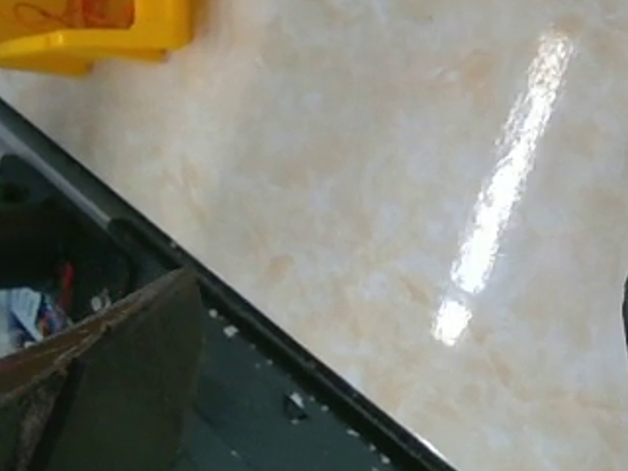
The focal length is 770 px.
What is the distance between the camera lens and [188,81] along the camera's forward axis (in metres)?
0.501

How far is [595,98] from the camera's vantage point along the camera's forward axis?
308mm

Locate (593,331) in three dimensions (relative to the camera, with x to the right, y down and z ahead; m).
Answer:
(0.118, 0.041, 0.314)

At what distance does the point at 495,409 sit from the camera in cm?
35.0

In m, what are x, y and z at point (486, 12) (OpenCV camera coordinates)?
(0.080, -0.104, 0.345)

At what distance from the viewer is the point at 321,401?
427mm

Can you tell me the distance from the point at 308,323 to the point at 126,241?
176 mm

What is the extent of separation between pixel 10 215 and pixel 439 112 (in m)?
0.339

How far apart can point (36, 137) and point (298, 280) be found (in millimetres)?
308

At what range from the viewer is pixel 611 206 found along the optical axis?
1.002 feet

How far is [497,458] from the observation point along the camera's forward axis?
35.0 cm

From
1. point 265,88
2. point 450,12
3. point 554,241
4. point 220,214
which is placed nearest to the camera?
point 554,241

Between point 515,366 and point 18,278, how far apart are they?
1.220ft

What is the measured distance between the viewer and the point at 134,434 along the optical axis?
11.9 cm

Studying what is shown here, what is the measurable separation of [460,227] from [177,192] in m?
0.220

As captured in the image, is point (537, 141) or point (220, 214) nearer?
point (537, 141)

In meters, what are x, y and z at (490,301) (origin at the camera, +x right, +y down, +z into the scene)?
(0.082, 0.031, 0.350)

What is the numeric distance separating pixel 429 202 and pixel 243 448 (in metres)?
0.194

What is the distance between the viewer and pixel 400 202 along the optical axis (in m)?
0.384

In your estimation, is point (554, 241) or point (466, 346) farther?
point (466, 346)

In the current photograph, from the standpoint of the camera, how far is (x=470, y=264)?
0.356 meters

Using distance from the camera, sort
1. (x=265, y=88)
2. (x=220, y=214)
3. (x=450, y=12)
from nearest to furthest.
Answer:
(x=450, y=12)
(x=265, y=88)
(x=220, y=214)
